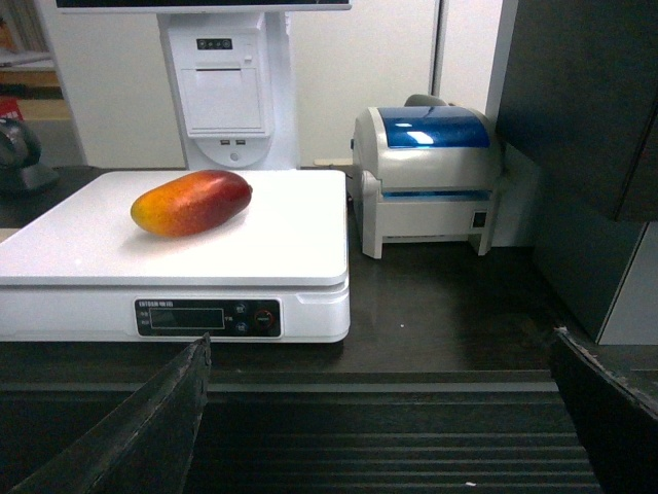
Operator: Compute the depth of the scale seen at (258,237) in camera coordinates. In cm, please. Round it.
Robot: Roughly 43 centimeters.
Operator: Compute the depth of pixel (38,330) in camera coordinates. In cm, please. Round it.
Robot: Roughly 39 centimeters.
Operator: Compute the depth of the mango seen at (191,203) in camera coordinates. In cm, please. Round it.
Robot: Roughly 40 centimeters.
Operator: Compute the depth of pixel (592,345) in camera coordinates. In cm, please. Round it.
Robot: Roughly 41 centimeters.
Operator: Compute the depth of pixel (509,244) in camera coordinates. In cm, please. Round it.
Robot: Roughly 57 centimeters.
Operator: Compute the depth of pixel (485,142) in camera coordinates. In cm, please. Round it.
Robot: Roughly 50 centimeters.
